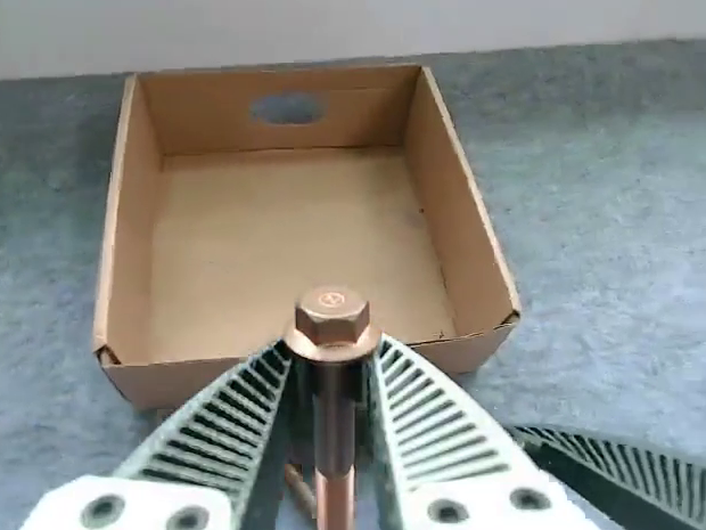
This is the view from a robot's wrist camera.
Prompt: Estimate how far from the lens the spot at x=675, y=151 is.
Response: Depth: 45.0cm.

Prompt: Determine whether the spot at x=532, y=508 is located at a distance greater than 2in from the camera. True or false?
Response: true

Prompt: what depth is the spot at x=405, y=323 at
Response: I'd say 32.8cm.

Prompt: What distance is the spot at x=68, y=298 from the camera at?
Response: Approximately 30.9cm.

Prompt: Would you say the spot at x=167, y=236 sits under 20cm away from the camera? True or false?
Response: false

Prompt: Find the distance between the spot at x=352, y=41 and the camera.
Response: It's 47.7cm away.

